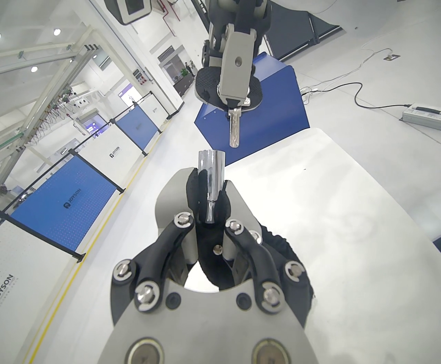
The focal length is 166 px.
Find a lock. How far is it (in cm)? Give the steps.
Position in the image: (210, 179)
Opposite edges: (208, 223), (212, 149)
Size in the image = √((212 - 208)² + (223 - 149)²) = 74 px
True size ≈ 5.1 cm
Depth = focal length · true size / size in the image = 166 · 5.1 / 74 = 11.4 cm
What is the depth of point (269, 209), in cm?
45.0
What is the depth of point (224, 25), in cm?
11.3
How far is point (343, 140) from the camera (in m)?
1.218
